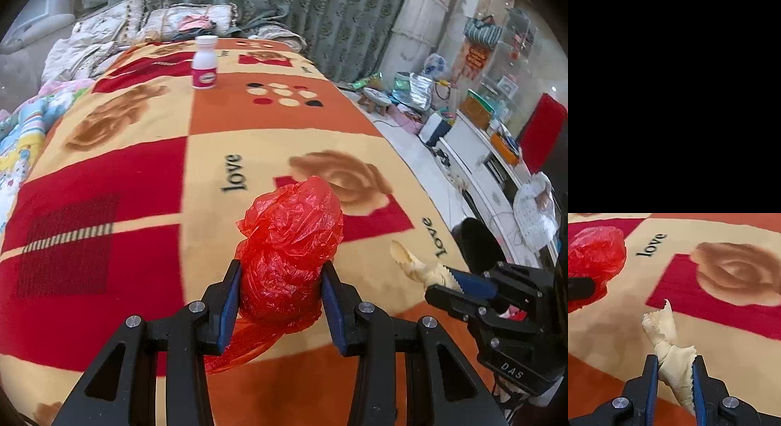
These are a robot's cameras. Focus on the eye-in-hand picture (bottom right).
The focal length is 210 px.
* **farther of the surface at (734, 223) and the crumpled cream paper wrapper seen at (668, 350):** The surface at (734, 223).
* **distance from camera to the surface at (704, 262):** 0.250 meters.
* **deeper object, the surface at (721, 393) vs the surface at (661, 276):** The surface at (661, 276).
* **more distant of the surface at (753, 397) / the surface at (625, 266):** The surface at (625, 266).
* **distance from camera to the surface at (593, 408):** 0.161 meters.
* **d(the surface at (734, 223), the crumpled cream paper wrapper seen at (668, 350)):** 0.265 meters.
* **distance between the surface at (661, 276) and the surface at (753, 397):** 0.166 meters.
